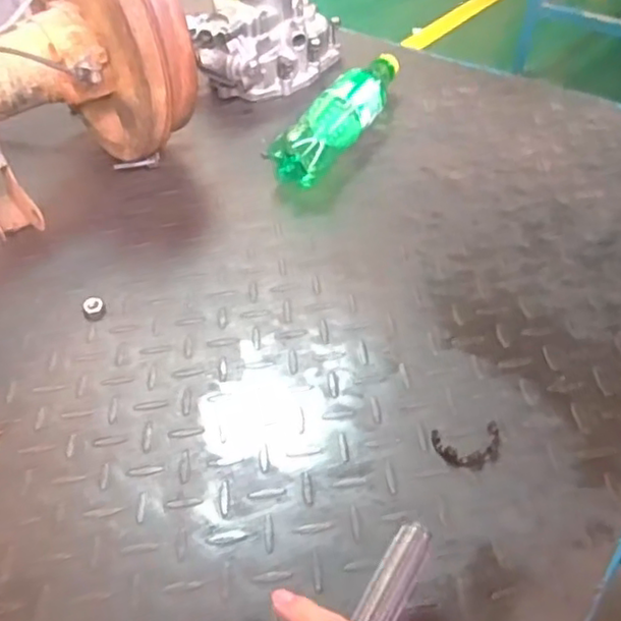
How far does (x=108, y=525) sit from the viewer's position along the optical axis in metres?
0.42

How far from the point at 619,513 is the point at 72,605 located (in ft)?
1.11

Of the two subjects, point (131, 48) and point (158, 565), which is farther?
point (131, 48)

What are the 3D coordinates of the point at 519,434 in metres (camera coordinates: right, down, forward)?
(0.143, 0.085, 0.470)

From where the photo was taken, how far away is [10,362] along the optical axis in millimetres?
521

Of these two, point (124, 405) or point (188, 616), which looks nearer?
point (188, 616)

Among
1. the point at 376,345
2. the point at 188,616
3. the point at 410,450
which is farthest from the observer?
the point at 376,345

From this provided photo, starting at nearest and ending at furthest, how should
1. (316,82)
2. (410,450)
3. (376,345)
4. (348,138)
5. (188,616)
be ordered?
(188,616)
(410,450)
(376,345)
(348,138)
(316,82)

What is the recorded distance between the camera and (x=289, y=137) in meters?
0.66

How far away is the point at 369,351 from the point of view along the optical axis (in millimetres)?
524

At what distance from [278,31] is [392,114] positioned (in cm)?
17.2

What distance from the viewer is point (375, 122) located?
0.76 m

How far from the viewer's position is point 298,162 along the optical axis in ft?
2.15

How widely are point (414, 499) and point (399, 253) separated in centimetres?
24.9

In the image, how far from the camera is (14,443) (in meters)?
0.47

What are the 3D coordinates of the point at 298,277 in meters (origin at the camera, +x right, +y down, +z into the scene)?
(-0.012, -0.030, 0.586)

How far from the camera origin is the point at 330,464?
0.45 meters

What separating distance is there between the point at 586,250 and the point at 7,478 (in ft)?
1.67

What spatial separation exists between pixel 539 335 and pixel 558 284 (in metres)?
0.07

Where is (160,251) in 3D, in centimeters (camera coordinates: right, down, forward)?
(-14.5, -5.6, 61.8)

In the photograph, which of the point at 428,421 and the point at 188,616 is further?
the point at 428,421

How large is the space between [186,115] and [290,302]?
0.793ft

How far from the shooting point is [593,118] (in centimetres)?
74.6
